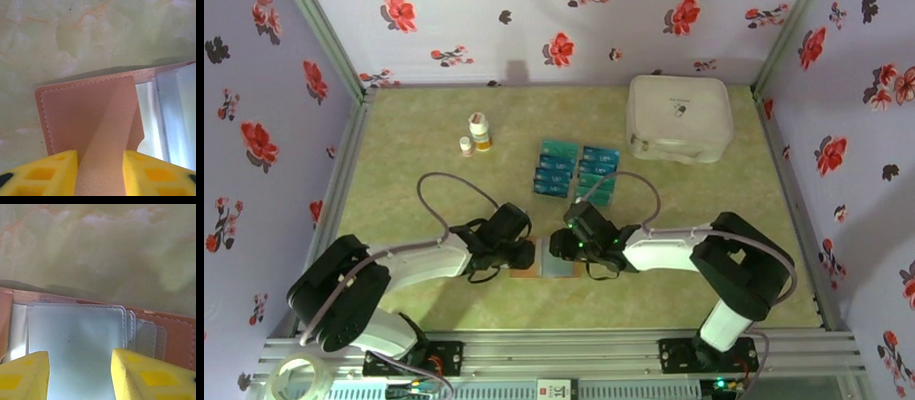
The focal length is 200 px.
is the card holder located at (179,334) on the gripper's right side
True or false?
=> true
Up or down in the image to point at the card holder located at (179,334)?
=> up
